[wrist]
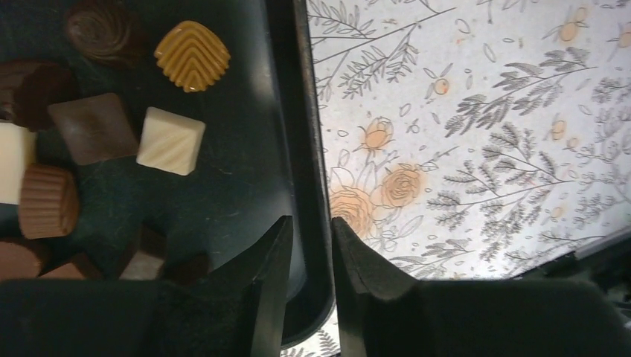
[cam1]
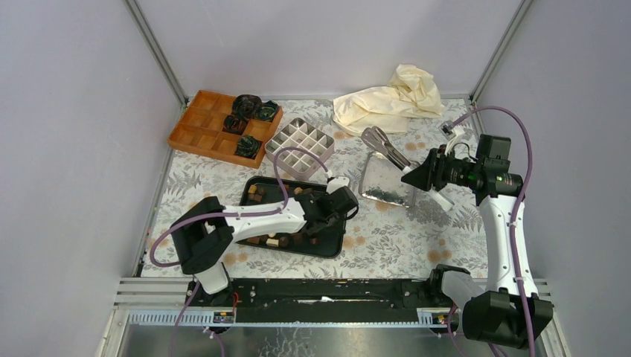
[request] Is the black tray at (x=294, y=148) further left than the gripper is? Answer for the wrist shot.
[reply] Yes.
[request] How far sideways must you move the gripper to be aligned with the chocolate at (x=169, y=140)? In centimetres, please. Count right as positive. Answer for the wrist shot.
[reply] -6.6
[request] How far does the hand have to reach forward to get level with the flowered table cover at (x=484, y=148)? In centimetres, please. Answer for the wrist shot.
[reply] 6.9
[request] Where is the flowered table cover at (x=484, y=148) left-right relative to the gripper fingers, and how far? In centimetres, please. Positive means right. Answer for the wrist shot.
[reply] 11.2
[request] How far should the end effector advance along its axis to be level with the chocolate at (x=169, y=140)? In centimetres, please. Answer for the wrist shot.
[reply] 2.7
